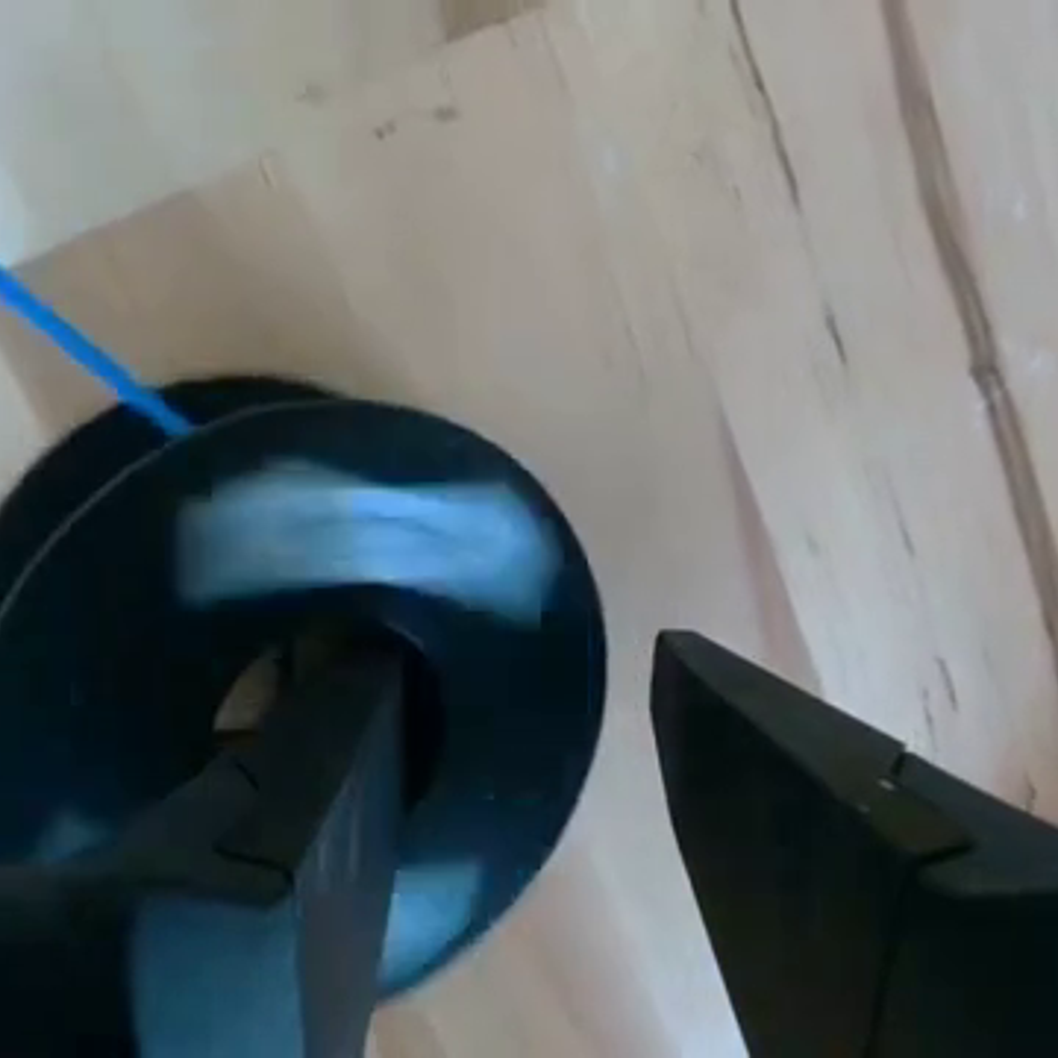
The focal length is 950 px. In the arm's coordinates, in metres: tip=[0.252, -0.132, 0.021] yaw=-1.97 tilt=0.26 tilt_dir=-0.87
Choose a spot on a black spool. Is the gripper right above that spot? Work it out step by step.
Black spool: at (277, 636)
Where the gripper would land: (535, 680)
Offset right in the picture ≈ -0.029 m
Offset up in the picture ≈ 0.007 m
Picture right, in the arm's axes = (cos(yaw), sin(yaw)) = (cos(-1.97), sin(-1.97)) = (-0.389, -0.921)
Picture up, in the arm's axes = (-sin(yaw), cos(yaw)) = (0.921, -0.389)
Move = offset right × picture right + offset up × picture up = -0.029 × (-0.389, -0.921) + 0.007 × (0.921, -0.389) = (0.018, 0.024) m
Goal = tip + move = (0.252, -0.132) + (0.018, 0.024) = (0.270, -0.108) m
Distance to move = √(0.018² + 0.024²) = 0.030 m
Lined up (within 0.02 m)? 0.030 ≥ 0.02, so no
